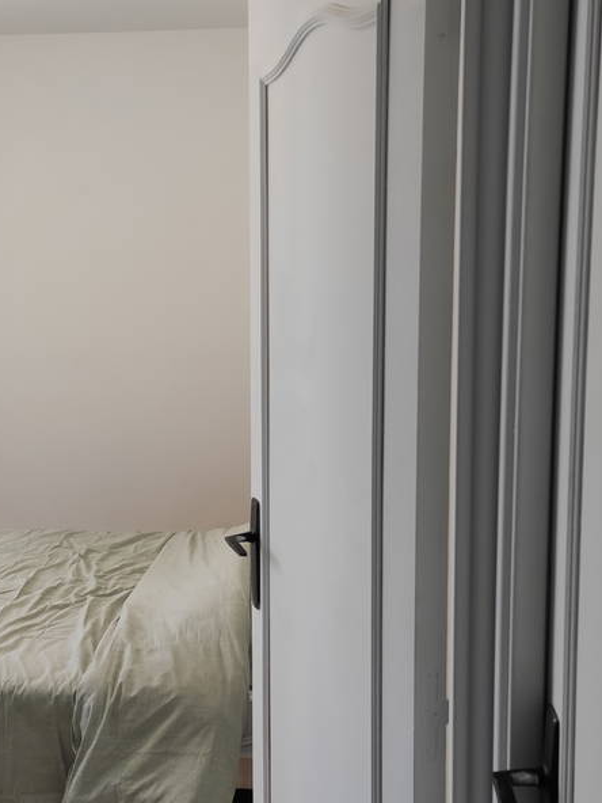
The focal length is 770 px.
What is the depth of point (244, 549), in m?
1.489
